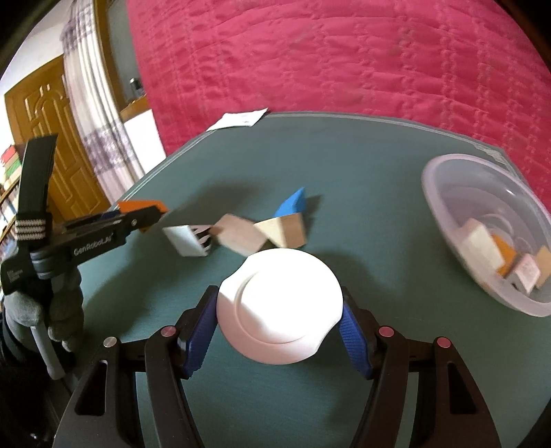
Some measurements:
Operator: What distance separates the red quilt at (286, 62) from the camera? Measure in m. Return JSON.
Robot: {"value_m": 0.399}
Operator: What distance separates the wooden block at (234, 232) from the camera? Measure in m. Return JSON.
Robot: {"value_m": 0.187}
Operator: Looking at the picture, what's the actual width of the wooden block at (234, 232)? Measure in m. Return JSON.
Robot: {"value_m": 0.031}
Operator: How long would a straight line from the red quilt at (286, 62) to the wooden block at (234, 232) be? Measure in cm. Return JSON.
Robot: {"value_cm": 47.3}
